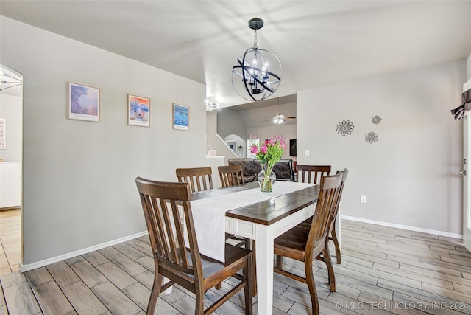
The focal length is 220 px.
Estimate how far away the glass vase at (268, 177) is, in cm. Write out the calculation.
Opposite edges: (267, 164), (262, 191)
Real size ~ 27.1 cm
Size in pixels = sqrt((267 - 262)**2 + (191 - 164)**2) = 27 px
Depth = focal length * real size / size in pixels = 220 * 27.1 / 27 = 220.8 cm
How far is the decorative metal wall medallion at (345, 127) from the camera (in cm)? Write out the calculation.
Opposite edges: (336, 128), (354, 128)
Real size ~ 32.5 cm
Size in pixels = 354 - 336 = 18 px
Depth = focal length * real size / size in pixels = 220 * 32.5 / 18 = 397.2 cm
